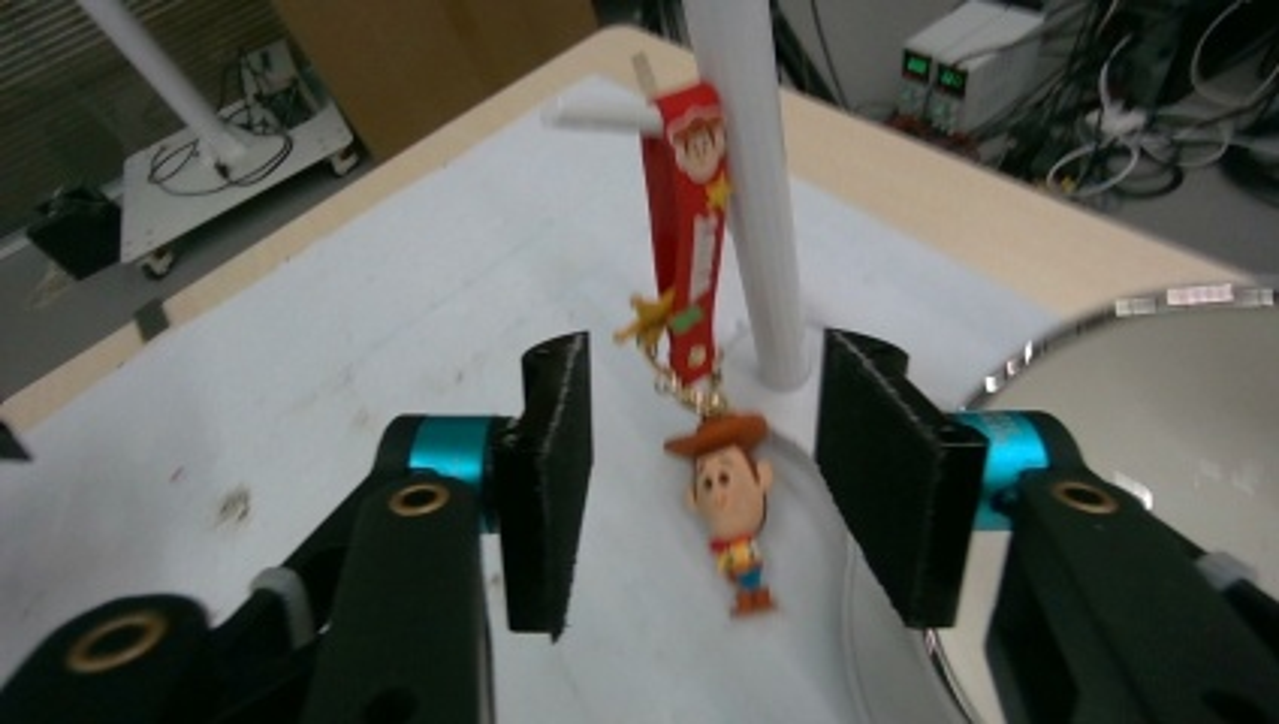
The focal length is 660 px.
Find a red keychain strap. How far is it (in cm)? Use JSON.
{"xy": [686, 164], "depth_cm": 17.3}
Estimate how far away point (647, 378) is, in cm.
30.3
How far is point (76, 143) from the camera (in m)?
2.130
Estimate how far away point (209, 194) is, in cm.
174.4
